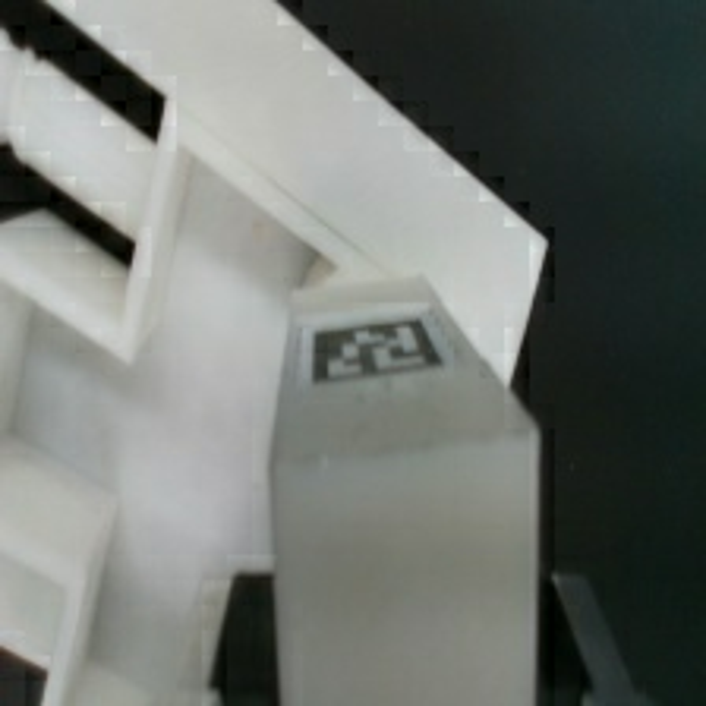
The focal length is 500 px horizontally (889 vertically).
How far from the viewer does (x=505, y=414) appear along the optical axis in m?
0.060

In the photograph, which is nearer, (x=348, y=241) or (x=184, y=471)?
(x=348, y=241)

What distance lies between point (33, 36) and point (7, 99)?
0.79 inches

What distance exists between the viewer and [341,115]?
11.5cm

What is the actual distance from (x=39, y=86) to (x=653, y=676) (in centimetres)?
21.9

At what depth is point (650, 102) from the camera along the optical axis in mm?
154

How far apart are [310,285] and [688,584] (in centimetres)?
15.0

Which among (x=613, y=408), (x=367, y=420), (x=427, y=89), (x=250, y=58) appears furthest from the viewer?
(x=613, y=408)

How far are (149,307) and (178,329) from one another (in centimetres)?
1.8

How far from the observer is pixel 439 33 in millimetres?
143

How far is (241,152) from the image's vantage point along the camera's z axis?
0.113 meters

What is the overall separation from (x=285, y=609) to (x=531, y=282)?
0.092 m

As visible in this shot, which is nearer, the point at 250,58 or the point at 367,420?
the point at 367,420

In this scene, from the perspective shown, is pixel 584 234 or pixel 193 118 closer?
pixel 193 118

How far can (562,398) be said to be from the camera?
0.163 metres

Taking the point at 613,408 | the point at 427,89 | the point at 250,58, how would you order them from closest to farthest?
the point at 250,58, the point at 427,89, the point at 613,408

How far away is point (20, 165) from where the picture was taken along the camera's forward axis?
132 mm

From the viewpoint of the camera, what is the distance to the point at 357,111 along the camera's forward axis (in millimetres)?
115

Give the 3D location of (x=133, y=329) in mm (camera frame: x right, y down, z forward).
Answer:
(-52, -2, 117)

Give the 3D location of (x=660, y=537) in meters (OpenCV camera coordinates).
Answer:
(0.106, 0.037, 0.175)

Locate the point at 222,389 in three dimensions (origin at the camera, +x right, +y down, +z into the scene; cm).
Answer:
(-4.0, 0.7, 14.7)

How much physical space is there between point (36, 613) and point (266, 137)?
9.5 centimetres

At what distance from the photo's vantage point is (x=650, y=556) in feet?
0.576
